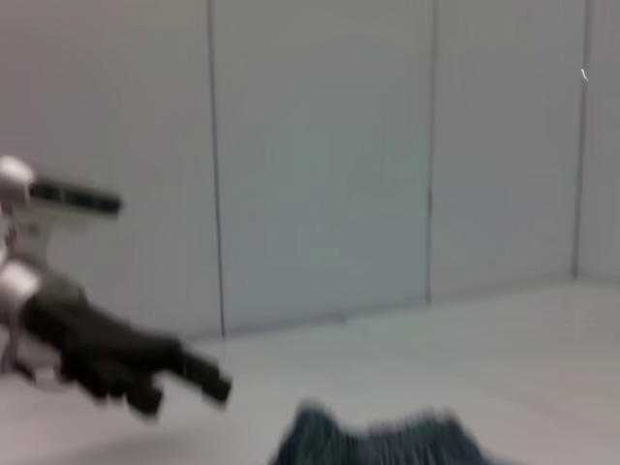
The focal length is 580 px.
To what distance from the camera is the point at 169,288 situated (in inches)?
32.64

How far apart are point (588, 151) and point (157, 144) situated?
833 mm

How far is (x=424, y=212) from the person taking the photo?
101.4 centimetres

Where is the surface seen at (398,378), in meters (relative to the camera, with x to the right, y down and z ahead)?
(0.094, 0.165, 0.674)

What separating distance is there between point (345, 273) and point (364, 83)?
0.30 meters

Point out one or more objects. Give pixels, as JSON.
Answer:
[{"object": "shorts", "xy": [378, 446]}]

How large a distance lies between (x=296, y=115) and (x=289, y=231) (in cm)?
17.4

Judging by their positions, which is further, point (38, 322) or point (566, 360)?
point (566, 360)

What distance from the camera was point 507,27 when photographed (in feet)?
3.38

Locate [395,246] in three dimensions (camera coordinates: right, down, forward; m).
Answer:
(0.135, 0.021, 0.998)

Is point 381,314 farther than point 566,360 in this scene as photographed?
Yes

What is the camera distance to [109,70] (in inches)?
29.47

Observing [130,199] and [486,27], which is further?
[486,27]

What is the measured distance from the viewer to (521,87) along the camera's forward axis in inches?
42.05

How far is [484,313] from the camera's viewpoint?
934 mm

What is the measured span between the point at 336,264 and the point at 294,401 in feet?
1.17

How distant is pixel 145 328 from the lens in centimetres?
82.4

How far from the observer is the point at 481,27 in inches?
39.59
